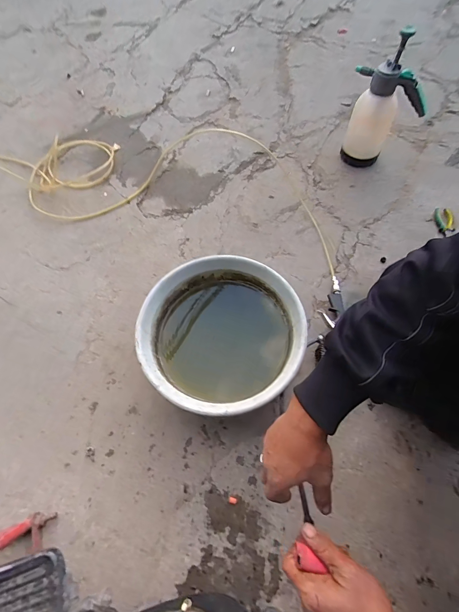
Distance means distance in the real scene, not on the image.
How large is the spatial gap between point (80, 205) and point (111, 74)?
2.368 feet

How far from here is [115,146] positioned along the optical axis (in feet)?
3.691

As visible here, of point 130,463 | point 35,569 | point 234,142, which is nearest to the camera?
point 35,569

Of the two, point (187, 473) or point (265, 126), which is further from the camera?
point (265, 126)

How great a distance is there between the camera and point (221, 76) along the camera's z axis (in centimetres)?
130.8

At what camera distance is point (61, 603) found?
1.000 feet

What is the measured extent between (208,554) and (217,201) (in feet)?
3.060

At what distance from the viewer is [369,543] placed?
24.28 inches

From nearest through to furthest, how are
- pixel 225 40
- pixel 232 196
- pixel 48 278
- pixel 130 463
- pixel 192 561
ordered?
pixel 192 561 < pixel 130 463 < pixel 48 278 < pixel 232 196 < pixel 225 40

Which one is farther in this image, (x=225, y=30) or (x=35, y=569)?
(x=225, y=30)

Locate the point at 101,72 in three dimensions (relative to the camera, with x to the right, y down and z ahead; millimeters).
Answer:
(-555, -1013, 1343)

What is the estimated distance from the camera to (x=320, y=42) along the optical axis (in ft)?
4.543

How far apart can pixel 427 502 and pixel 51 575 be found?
2.256ft

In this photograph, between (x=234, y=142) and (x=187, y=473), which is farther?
(x=234, y=142)

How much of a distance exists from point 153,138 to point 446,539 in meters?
1.415

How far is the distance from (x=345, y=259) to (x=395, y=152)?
1.592 ft

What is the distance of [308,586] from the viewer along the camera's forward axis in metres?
0.327

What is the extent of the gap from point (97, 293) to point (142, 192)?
0.390 meters

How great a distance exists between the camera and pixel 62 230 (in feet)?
3.274

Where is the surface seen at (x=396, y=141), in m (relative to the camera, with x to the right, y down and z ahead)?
(0.600, -0.590, 1.112)

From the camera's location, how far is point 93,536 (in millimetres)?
642

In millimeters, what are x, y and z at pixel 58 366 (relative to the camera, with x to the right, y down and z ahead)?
(-443, 158, 803)

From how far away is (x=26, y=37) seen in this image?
1442mm
